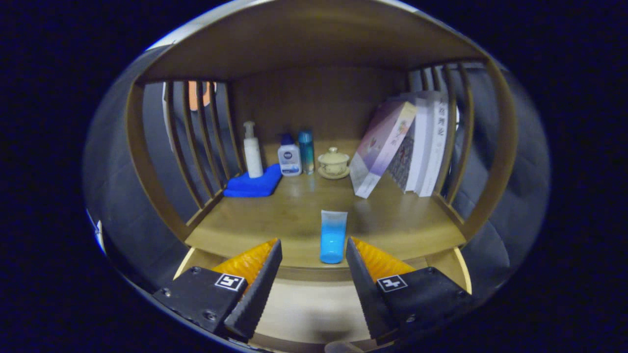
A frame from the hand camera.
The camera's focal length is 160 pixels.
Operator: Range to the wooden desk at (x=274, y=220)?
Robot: 28.0 cm
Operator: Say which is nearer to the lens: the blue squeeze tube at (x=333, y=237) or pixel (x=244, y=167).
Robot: the blue squeeze tube at (x=333, y=237)
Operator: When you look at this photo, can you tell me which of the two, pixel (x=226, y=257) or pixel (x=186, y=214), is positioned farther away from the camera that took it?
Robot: pixel (x=186, y=214)
